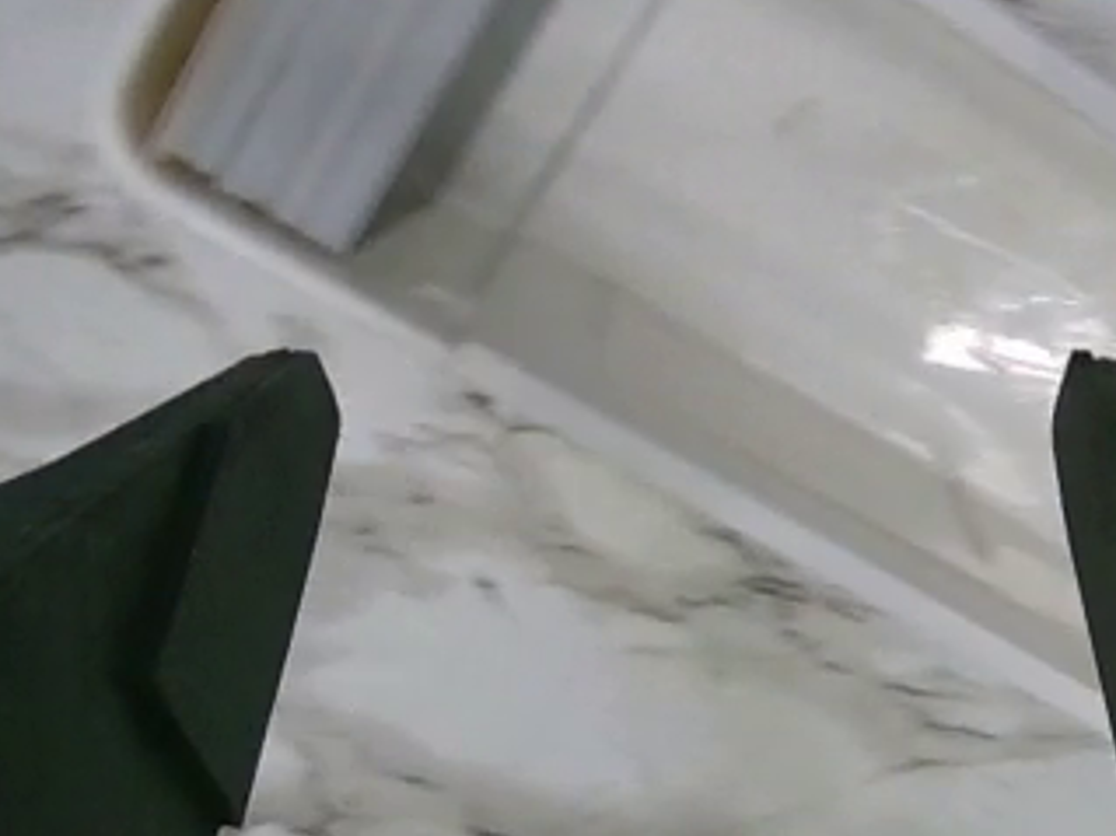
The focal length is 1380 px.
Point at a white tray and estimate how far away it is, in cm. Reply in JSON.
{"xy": [785, 225], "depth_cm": 28.1}
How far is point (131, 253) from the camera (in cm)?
27.6
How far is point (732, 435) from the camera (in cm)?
29.4
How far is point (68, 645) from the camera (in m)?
0.092
